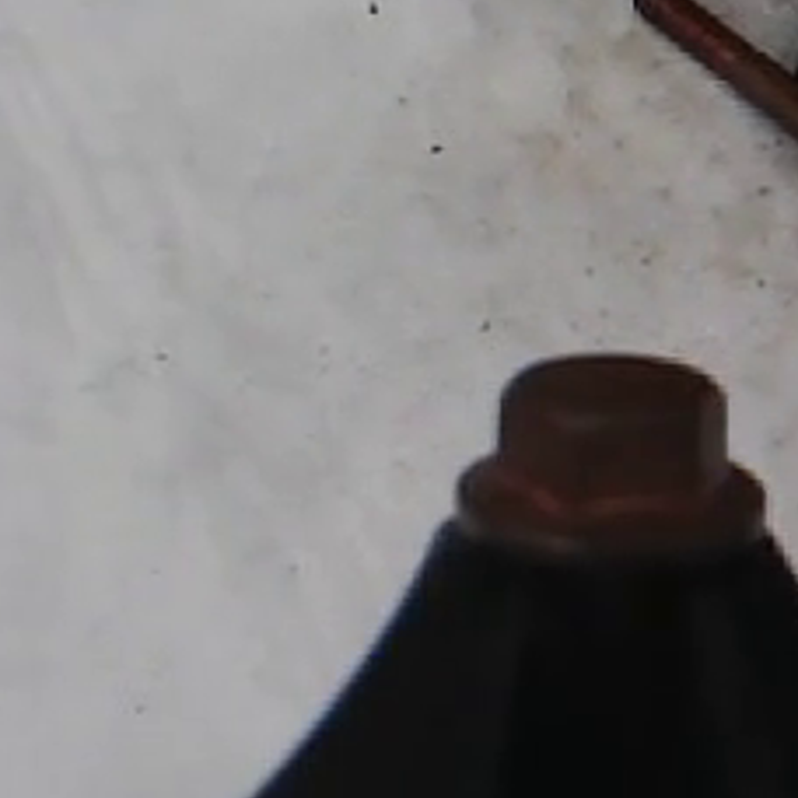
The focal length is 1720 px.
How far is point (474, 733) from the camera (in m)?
0.087
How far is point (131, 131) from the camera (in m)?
0.343
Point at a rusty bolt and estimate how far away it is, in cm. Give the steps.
Pixel: (610, 467)
Opposite edges: (612, 358), (612, 558)
Span in pixels = 558 − 358 = 200 px
Actual span ≈ 1.3 cm
Depth = focal length × actual span / span in pixels = 1720 × 1.3 / 200 = 11.2 cm
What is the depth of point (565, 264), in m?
0.335
